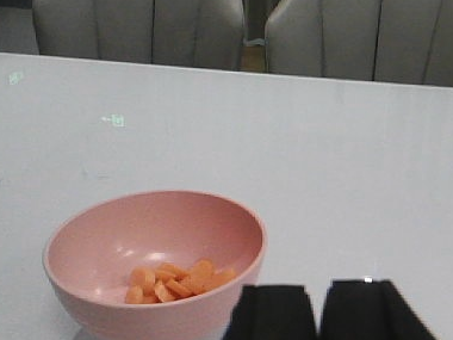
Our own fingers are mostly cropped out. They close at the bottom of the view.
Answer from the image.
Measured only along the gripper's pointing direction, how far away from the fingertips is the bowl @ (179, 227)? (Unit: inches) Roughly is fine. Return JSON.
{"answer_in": 11}

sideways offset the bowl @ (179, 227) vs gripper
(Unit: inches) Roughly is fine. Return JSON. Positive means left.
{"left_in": 4}

